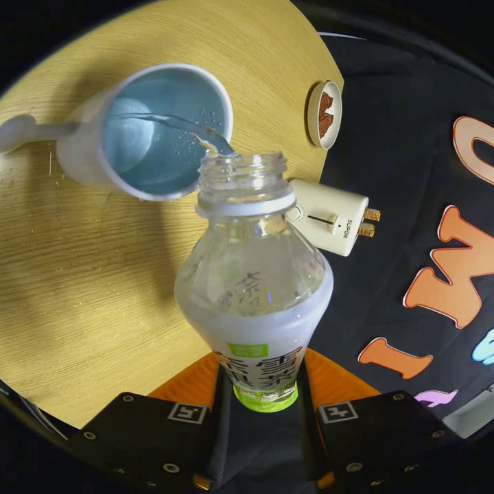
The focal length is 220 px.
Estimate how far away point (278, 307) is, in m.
0.064
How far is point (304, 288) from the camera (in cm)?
6.8
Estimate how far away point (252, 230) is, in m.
0.067
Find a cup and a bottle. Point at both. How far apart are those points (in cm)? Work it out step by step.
Cup: at (132, 156), depth: about 14.7 cm
Bottle: at (254, 276), depth: about 6.6 cm
Offset across the image: about 14.8 cm
Depth offset = 14.7 - 6.6 = 8.1 cm
Total distance = sqrt(offset across the image^2 + depth offset^2) = sqrt(14.8^2 + 8.1^2) = 16.9 cm
